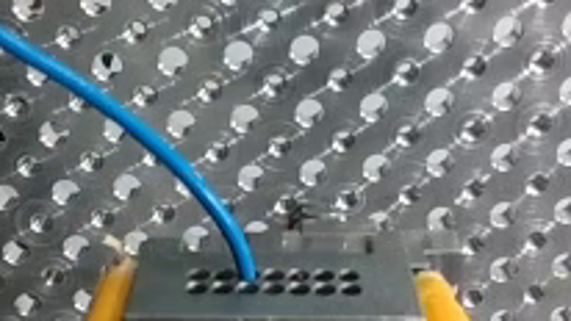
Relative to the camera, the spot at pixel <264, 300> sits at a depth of 0.127 meters.
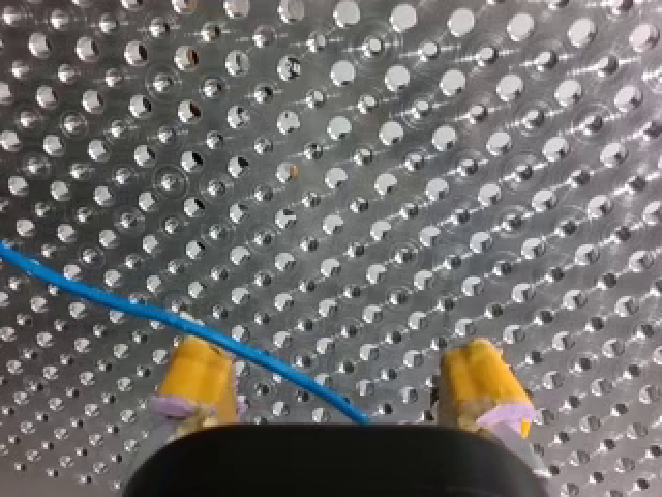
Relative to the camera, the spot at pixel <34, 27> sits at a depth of 0.245 meters.
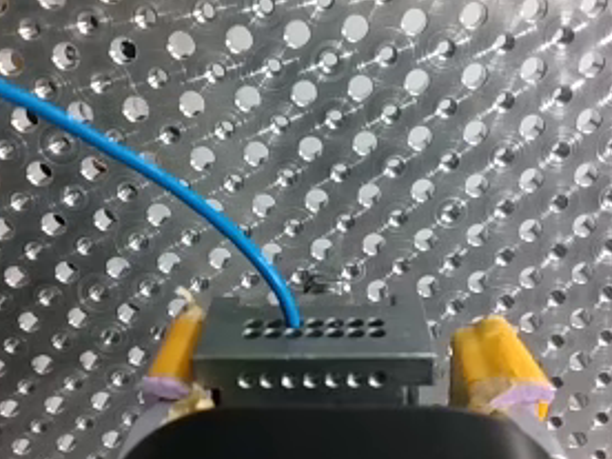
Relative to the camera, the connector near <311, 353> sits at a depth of 0.115 meters.
